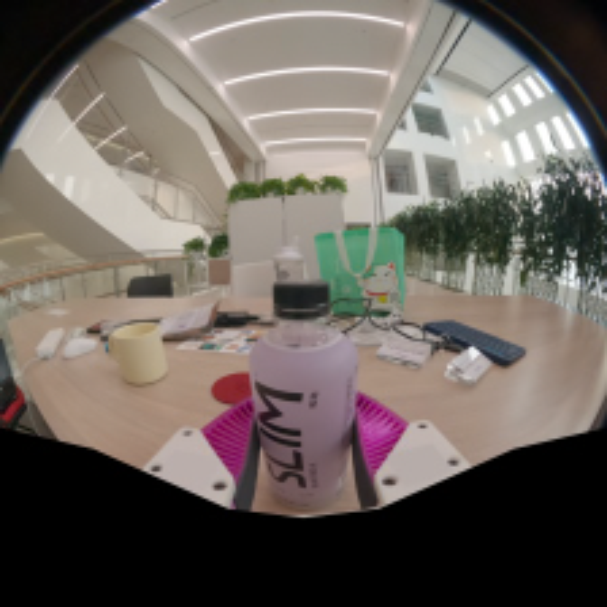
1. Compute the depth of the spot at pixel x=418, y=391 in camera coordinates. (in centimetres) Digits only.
29.0
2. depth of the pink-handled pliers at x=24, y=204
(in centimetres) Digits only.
Not in view
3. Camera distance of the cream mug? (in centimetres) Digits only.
29.6
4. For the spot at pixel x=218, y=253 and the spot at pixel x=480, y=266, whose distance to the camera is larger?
spot at pixel x=218, y=253
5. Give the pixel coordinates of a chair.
x=150, y=285
